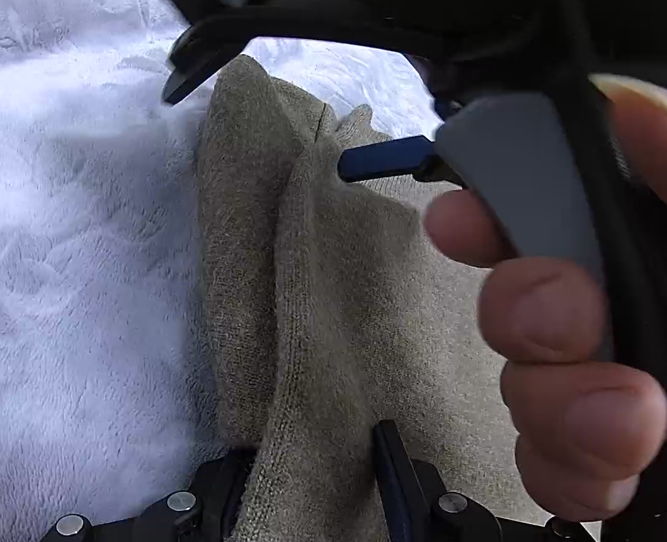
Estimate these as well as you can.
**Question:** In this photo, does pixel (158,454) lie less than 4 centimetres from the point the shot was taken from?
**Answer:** no

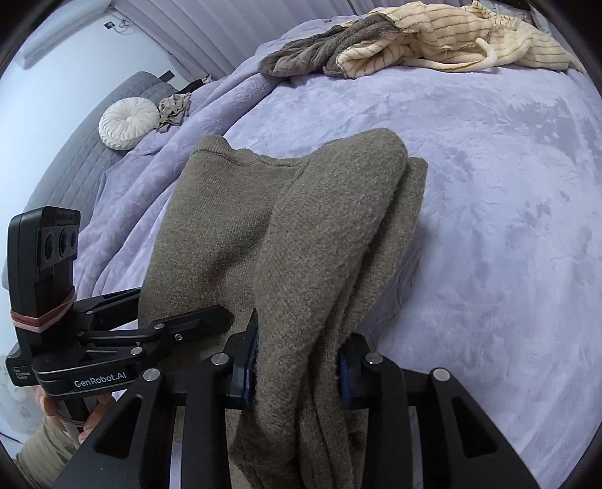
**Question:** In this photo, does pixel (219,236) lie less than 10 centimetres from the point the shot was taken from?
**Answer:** no

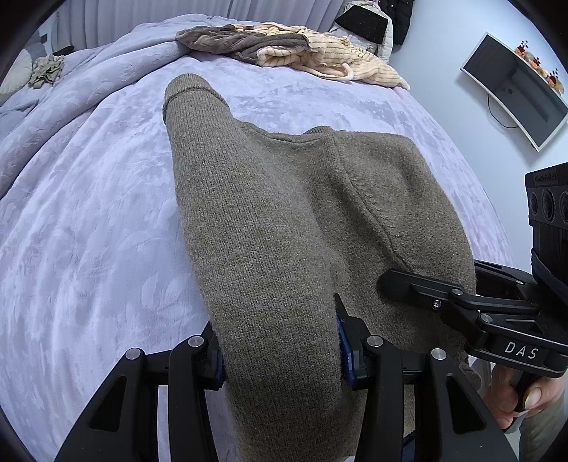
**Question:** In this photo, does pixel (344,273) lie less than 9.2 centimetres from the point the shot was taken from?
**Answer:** no

